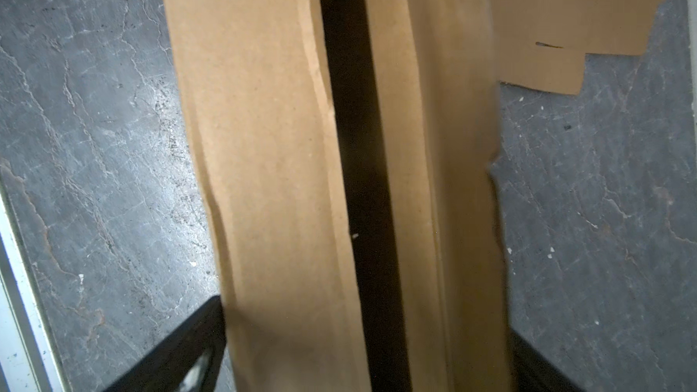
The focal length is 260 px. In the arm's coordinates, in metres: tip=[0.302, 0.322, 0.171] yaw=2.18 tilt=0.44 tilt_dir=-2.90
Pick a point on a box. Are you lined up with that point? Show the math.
Box: pixel (264, 128)
Where the gripper would land: (343, 309)
Gap right in the picture ≈ -0.025 m
Gap up in the picture ≈ 0.060 m
Picture right, in the arm's axes = (cos(yaw), sin(yaw)) = (cos(2.18), sin(2.18)) = (-0.572, 0.820)
Picture up, in the arm's axes = (-sin(yaw), cos(yaw)) = (-0.820, -0.572)
Move = gap right · picture right + gap up · picture up = -0.025 · (-0.572, 0.820) + 0.060 · (-0.820, -0.572) = (-0.035, -0.055) m
New position = tip + move = (0.302, 0.322) + (-0.035, -0.055) = (0.267, 0.267) m
Distance to move = √((-0.035)² + (-0.055)²) = 0.065 m
Lined up (within 0.02 m)? 0.065 ≥ 0.02, so no
